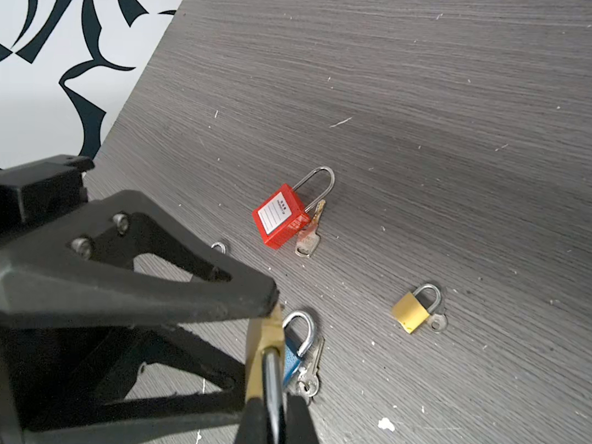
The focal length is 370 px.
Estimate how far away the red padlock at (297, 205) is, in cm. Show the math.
Actual size ≈ 4.2 cm
Edges: (280, 186), (310, 220)
Size in pixels = √((310 - 280)² + (220 - 186)²) = 45 px
Depth = focal length · actual size / size in pixels = 370 · 4.2 / 45 = 34.5 cm
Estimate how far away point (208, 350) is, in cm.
15.5
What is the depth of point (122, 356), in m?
0.149
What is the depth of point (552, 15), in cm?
28.4
